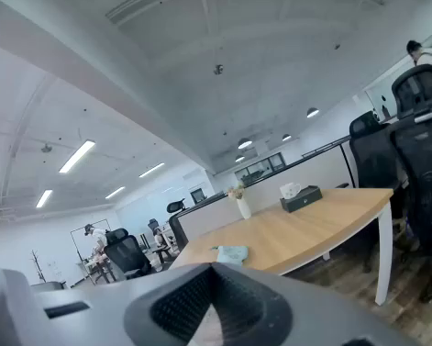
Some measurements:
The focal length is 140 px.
[INFO] the pouch at [232, 253] depth estimate (feet): 1.8
[INFO] point [238, 73] depth estimate (feet): 9.8
[INFO] point [194, 66] depth estimate (feet): 8.0
[INFO] point [289, 209] depth estimate (feet): 2.5
[INFO] point [93, 195] depth estimate (feet): 15.3
[INFO] point [291, 152] depth estimate (feet): 19.8
